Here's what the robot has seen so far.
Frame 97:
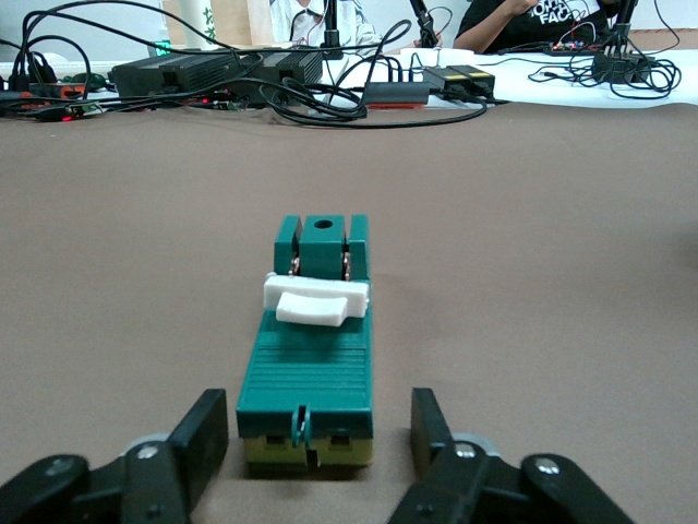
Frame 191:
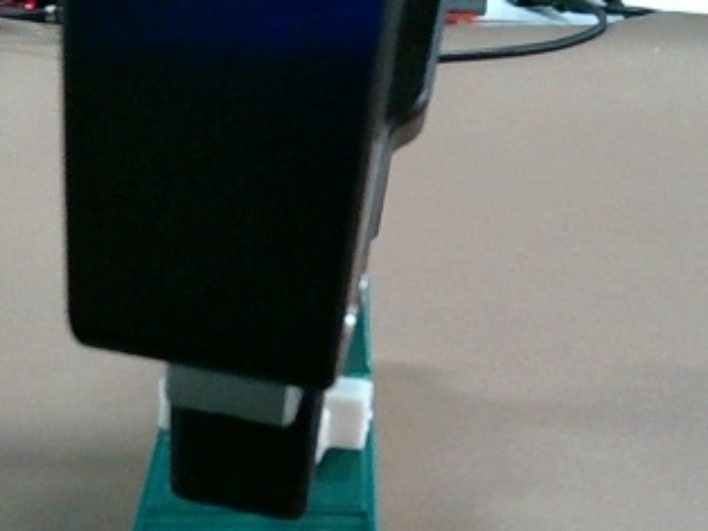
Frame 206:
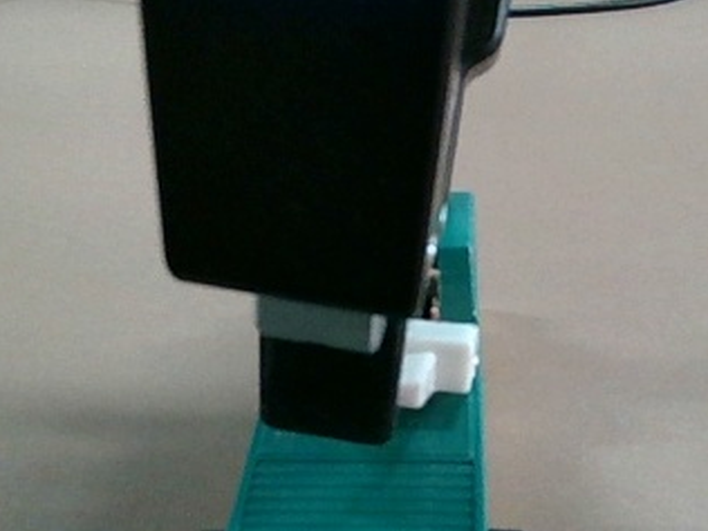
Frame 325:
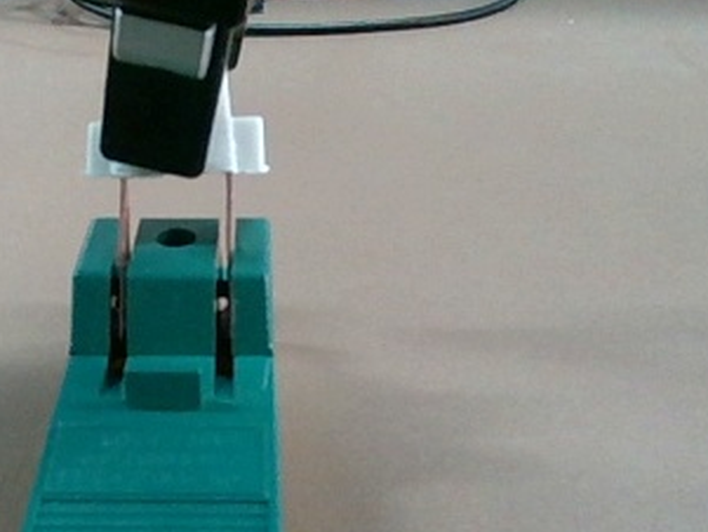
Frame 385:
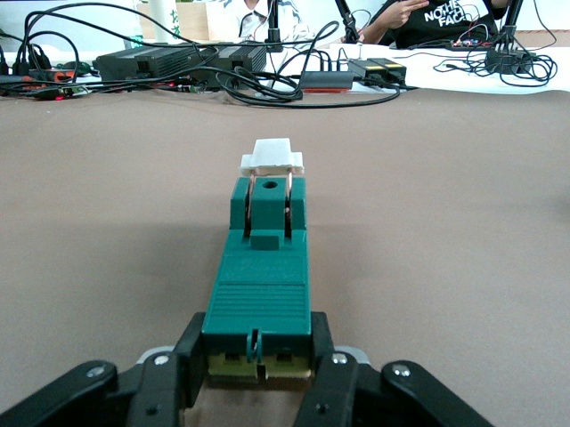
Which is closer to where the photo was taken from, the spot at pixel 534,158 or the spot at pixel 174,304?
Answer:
The spot at pixel 174,304.
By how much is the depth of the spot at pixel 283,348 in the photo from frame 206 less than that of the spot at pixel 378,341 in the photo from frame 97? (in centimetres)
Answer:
7.3 centimetres.
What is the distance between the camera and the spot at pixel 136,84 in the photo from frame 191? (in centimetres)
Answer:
9.3 centimetres.
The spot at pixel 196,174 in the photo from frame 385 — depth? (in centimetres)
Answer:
32.5 centimetres.
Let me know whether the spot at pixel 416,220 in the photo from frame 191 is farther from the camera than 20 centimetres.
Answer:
Yes.
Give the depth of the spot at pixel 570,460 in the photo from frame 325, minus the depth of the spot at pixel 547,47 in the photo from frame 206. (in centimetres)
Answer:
-24.1 centimetres.
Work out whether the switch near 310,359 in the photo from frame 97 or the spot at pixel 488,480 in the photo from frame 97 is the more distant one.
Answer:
The switch near 310,359 in the photo from frame 97.
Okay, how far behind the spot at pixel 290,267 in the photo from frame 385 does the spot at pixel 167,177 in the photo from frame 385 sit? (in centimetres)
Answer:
15.6 centimetres.
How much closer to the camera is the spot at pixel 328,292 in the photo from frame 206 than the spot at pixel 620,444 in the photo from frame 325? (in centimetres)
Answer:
11.1 centimetres.
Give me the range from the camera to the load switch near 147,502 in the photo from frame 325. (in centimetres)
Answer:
14.9 centimetres.
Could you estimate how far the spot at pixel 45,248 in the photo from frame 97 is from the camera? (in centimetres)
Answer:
28.2 centimetres.
